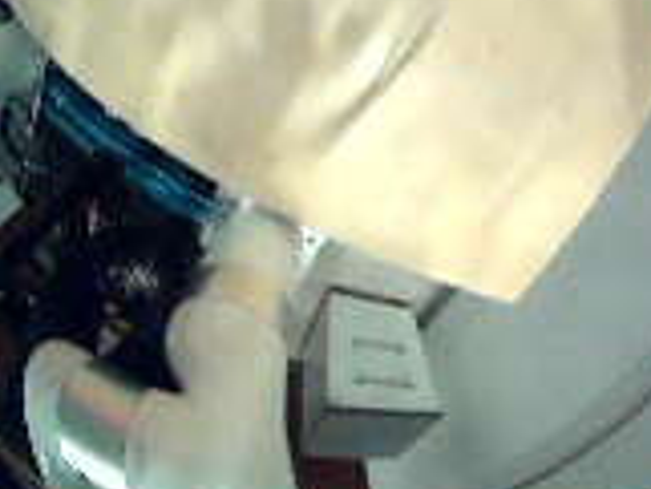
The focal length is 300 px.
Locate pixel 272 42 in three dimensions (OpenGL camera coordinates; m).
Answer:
(-0.058, 0.165, -0.234)

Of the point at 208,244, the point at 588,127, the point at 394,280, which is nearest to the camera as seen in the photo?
the point at 588,127

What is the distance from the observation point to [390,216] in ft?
1.060

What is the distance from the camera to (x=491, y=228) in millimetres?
324

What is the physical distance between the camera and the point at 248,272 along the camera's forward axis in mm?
275

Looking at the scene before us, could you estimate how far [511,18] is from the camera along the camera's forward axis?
185 millimetres

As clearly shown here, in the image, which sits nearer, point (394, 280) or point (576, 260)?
point (576, 260)

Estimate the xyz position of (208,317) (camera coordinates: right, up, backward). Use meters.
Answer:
(-0.085, -0.055, -0.233)

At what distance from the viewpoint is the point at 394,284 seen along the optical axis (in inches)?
50.51

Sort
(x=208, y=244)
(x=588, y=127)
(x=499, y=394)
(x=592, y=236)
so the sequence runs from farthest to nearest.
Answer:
(x=499, y=394) → (x=592, y=236) → (x=208, y=244) → (x=588, y=127)

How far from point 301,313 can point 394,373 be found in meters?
0.502

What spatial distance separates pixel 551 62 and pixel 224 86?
326mm

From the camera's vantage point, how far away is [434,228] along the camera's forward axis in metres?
0.329

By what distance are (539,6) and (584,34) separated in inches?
2.62

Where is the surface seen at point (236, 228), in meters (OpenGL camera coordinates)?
(-0.089, 0.013, -0.321)

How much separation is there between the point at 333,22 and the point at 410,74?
84 millimetres

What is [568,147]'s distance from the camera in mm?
254

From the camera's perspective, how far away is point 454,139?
0.265 meters

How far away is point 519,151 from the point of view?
0.869ft

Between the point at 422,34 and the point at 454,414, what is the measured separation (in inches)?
47.57

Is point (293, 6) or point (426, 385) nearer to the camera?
point (293, 6)

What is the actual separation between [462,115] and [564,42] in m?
0.138
